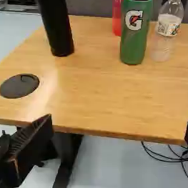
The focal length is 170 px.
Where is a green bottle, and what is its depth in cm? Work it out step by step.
Position in the image: (133, 44)
Edge pixels: (121, 21), (149, 22)
Apparent span = sqrt((149 - 121)^2 + (22 - 21)^2) = 28 px
Real span ≈ 7.0 cm
Distance from the camera = focal length * real span / apparent span = 170 * 7.0 / 28 = 42.5 cm
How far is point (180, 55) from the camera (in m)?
0.56
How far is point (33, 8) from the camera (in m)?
2.55
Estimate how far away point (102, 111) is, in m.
0.36
